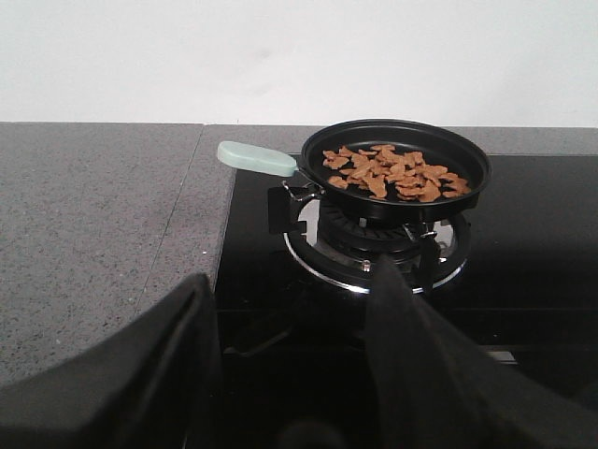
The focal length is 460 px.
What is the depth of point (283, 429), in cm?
28.5
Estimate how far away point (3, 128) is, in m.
0.642
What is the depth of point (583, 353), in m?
0.337
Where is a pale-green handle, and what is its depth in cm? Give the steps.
Location: (244, 156)
Opposite edges: (218, 151), (297, 167)
Size in the image = √((297 − 218)² + (167 − 151)²) = 81 px
Real size ≈ 6.2 cm
Distance = focal length × real size ÷ size in the image = 460 × 6.2 ÷ 81 = 35.2 cm
